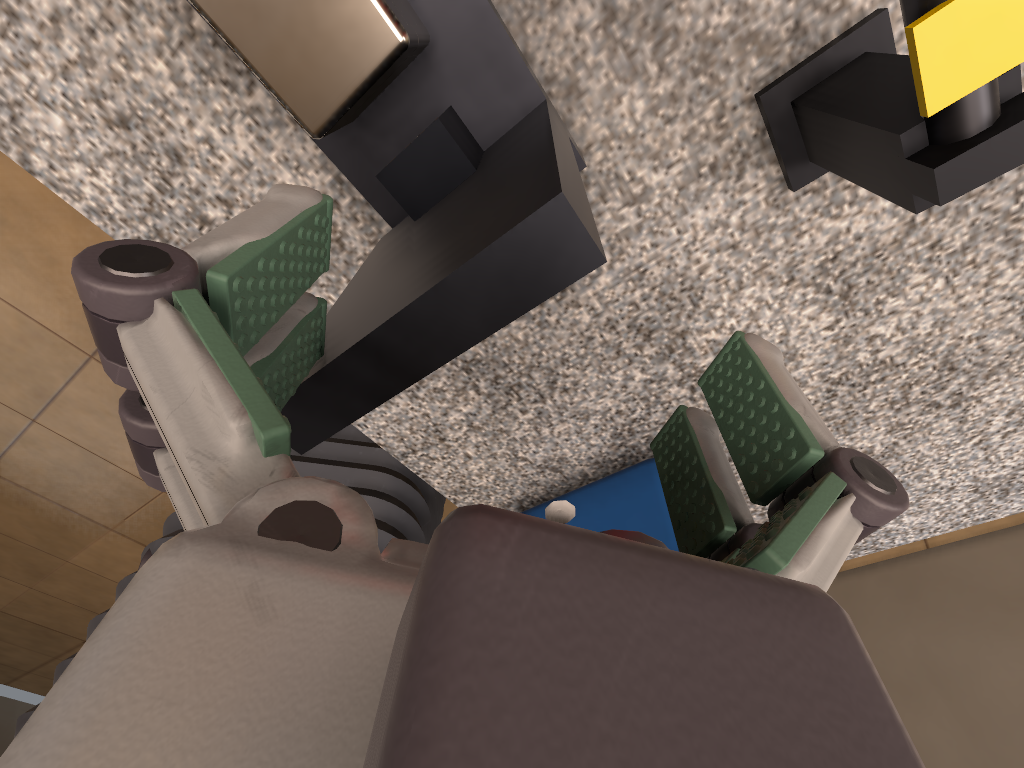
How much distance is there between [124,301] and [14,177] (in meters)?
1.51

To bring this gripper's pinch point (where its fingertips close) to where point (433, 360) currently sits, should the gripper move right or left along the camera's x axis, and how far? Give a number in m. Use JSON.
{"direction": "left", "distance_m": 0.025}

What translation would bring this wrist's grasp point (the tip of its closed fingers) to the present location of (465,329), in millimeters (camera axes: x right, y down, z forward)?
(-15, -2, -12)

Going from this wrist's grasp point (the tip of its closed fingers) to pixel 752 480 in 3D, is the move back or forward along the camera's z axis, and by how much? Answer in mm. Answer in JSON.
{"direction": "back", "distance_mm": 29}

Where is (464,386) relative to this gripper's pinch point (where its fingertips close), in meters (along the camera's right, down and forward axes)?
(-0.042, 0.015, 0.245)

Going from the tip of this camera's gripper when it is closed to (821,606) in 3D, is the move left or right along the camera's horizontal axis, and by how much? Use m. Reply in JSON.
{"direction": "right", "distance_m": 0.020}

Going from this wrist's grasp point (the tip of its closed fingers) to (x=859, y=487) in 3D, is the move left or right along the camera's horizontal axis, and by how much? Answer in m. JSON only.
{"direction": "right", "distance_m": 0.065}

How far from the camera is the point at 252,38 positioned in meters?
0.17

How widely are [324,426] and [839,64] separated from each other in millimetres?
299

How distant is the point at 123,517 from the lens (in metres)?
1.86

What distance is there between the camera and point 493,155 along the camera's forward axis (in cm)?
20.8

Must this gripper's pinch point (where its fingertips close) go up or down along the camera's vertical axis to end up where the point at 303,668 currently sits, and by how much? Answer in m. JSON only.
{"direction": "down", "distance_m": 0.036}

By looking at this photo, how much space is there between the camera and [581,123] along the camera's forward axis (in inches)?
10.14

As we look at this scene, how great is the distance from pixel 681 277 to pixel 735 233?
4.1 cm

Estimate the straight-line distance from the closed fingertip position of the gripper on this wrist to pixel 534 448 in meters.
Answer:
0.30

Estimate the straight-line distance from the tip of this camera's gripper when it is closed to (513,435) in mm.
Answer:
285

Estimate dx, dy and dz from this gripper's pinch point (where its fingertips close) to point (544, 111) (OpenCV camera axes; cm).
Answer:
(1.2, -10.7, 6.4)

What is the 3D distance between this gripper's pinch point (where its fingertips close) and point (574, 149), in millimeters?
155

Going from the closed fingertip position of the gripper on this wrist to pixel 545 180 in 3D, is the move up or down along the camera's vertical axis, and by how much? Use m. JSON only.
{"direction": "up", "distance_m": 0.039}

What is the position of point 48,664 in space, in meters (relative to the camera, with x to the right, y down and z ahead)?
(-2.984, 1.806, 2.921)
